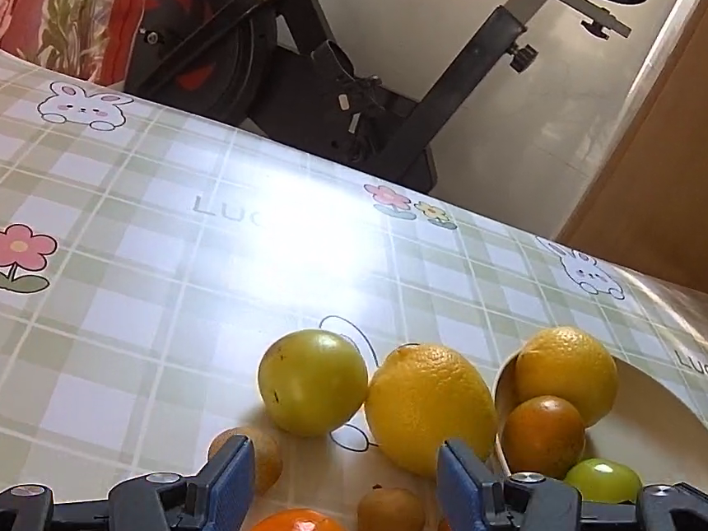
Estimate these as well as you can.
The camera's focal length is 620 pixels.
Input: Setting something down next to the yellow-green fruit at (312, 371) but not between the lemon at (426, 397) and the yellow-green fruit at (312, 371), which side of the yellow-green fruit at (312, 371) should it go, left or right? Format: JSON
Output: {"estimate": "left"}
Input: Which way does the lemon slide in the picture if it's pulled away from the yellow-green fruit at (312, 371), left or right? Format: JSON
Output: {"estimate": "right"}
